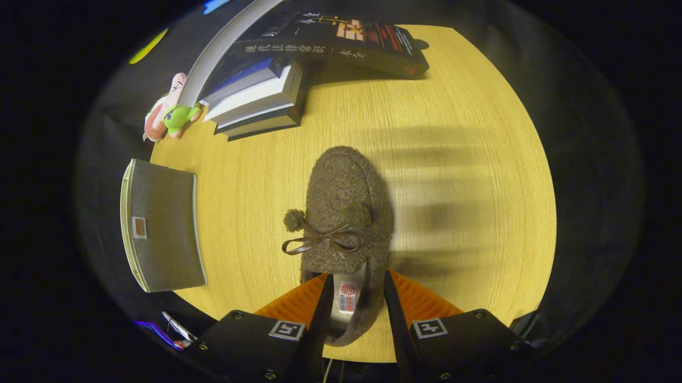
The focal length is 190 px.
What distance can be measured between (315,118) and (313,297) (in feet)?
0.844

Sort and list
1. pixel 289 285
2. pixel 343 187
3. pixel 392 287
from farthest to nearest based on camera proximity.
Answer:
pixel 289 285 → pixel 343 187 → pixel 392 287

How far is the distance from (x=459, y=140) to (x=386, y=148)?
3.76 inches

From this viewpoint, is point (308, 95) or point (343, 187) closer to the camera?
point (343, 187)

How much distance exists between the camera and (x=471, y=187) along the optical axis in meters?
0.189

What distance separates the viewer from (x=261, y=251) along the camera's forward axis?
0.267 meters

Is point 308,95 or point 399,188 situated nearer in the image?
point 399,188

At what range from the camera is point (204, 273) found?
0.983 ft

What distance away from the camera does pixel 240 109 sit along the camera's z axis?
0.236m

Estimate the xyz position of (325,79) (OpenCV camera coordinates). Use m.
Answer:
(-0.031, -0.216, 0.273)

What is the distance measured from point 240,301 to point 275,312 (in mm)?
297

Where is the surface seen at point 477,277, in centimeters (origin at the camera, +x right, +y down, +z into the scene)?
(16.5, 12.1, 17.1)

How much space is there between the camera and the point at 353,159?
179 mm

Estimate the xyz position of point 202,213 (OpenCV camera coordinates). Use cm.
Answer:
(-28.8, 4.7, 32.5)

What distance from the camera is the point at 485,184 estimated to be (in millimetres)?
183

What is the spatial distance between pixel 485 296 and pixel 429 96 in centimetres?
32.2

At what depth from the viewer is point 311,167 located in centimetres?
25.6

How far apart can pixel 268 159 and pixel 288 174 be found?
0.157ft

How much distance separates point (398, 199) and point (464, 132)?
0.133m

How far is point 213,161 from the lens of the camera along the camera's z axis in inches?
12.97

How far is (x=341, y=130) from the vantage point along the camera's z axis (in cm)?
25.0

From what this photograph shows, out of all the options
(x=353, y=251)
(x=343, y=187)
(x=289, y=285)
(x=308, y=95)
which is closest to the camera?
(x=353, y=251)

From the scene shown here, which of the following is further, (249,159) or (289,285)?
(249,159)
